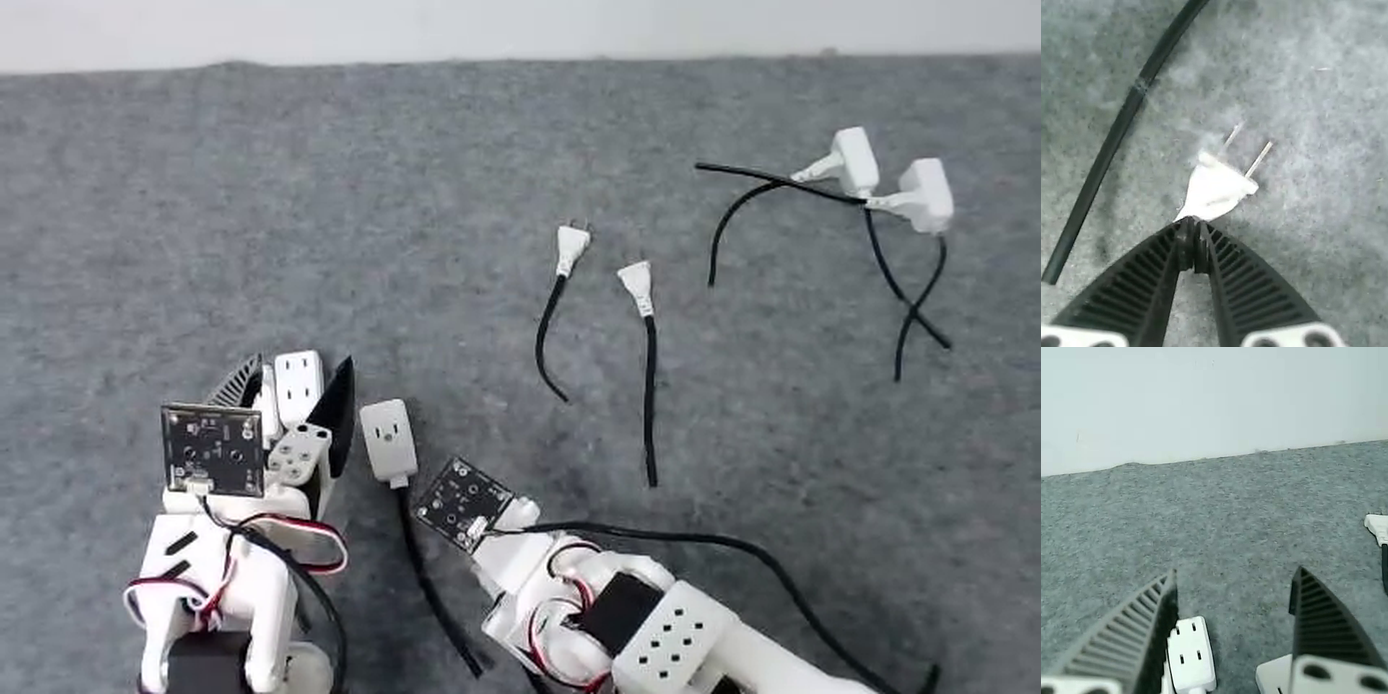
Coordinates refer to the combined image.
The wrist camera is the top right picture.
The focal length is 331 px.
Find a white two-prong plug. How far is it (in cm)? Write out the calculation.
Position in the image: (1217, 184)
Edges: (1192, 170), (1254, 192)
Size in the image = √((1254 - 1192)² + (192 - 170)²) = 66 px
Physical size ≈ 2.5 cm
Distance = focal length × physical size / size in the image = 331 × 2.5 / 66 = 12.5 cm
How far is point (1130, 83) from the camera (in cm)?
12.1
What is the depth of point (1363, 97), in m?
0.12
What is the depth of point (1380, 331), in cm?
13.2
